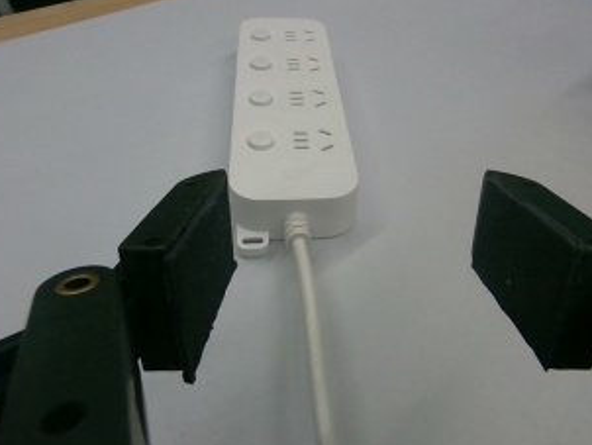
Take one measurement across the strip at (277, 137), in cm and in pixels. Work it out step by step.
True span ≈ 6.7 cm
Edges: (232, 137), (349, 137)
Span in the image = 349 − 232 = 117 px
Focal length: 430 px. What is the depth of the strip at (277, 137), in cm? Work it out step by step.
Distance = focal length × true span / span in the image = 430 × 6.7 / 117 = 24.6 cm
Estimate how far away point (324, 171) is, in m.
0.225
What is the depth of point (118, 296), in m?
0.070
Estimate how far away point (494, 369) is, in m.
0.189
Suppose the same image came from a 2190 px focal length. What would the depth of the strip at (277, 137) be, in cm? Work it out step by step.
Distance = focal length × true span / span in the image = 2190 × 6.7 / 117 = 125.4 cm
